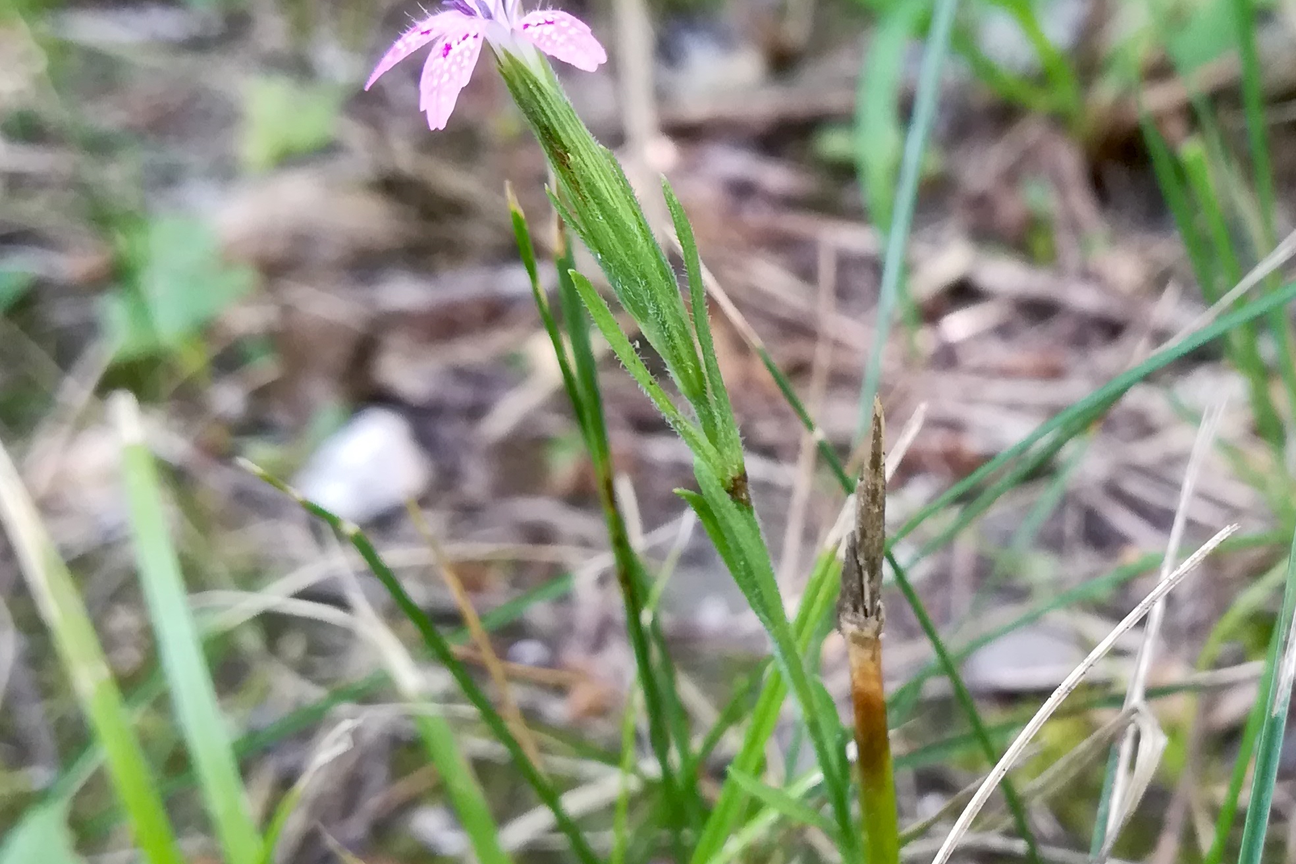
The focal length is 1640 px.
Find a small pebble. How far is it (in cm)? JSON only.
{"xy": [367, 467], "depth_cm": 16.5}
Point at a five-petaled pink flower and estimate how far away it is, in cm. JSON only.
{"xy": [495, 24], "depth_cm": 6.5}
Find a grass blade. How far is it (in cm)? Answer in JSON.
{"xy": [1254, 856], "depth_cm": 7.6}
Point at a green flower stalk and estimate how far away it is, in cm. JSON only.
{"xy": [882, 797], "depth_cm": 7.9}
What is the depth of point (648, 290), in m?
0.068
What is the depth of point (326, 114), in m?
0.204
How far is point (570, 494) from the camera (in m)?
0.163
